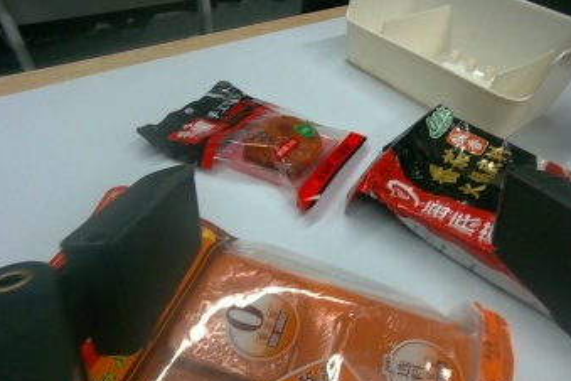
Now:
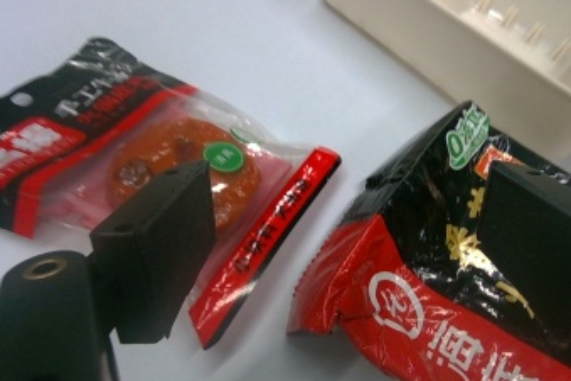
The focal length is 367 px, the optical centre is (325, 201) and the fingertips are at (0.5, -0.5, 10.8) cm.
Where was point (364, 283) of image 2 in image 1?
[385, 183]
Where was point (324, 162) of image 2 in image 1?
[357, 137]
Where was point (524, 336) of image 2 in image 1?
[473, 205]
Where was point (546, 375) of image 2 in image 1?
[483, 218]
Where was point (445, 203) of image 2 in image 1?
[429, 154]
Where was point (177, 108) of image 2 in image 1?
[273, 113]
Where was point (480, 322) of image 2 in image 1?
[450, 201]
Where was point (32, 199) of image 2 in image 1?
[212, 150]
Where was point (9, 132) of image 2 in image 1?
[187, 124]
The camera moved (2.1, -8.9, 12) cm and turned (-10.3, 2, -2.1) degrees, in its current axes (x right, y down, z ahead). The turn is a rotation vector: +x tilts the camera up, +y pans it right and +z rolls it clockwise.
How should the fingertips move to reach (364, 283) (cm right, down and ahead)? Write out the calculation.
Same point in image 1: (385, 183)
Lens distortion: small
Corrected for the turn = (385, 183) rotated by (10.3, -2, 2.1) degrees = (375, 118)
Disparity in y = 118 - 283 = -165 px
Pixels from centre = 118 - 201 = -83 px
Depth = (focal length × move down - pixels from centre × move ahead) / disparity = (367 × (-8.9) - (-83) × 12) / (-165) = (-3266.3 - (-996)) / (-165) = -2270.3 / (-165) = 13.8 cm
Right of the camera = (x - centre x) × depth / focal length = (364 - 325) × 13.8 / 367 = 1.5 cm
Down from the camera = (y - centre y) × depth / focal length = (283 - 201) × 13.8 / 367 = 3.1 cm
From the fingertips = (right, down, depth) - fingertips = (1.5, 3.1, 13.8) - (0.5, -0.5, 10.8) = (1.0, 3.6, 3.0) cm
Would closing now pinch that exact spot? no
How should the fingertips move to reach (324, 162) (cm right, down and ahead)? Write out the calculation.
Same point in image 1: (357, 137)
Lens distortion: small
Corrected for the turn = (357, 137) rotated by (10.3, -2, 2.1) degrees = (349, 67)
Disparity in y = 67 - 162 = -95 px
Pixels from centre = 67 - 201 = -134 px
Depth = (focal length × move down - pixels from centre × move ahead) / disparity = (367 × (-8.9) - (-134) × 12) / (-95) = (-3266.3 - (-1608)) / (-95) = -1658.3 / (-95) = 17.5 cm
Right of the camera = (x - centre x) × depth / focal length = (324 - 325) × 17.5 / 367 = 0.0 cm
Down from the camera = (y - centre y) × depth / focal length = (162 - 201) × 17.5 / 367 = -1.9 cm
From the fingertips = (right, down, depth) - fingertips = (0.0, -1.9, 17.5) - (0.5, -0.5, 10.8) = (-0.5, -1.4, 6.7) cm
Would closing now pinch that exact spot? no
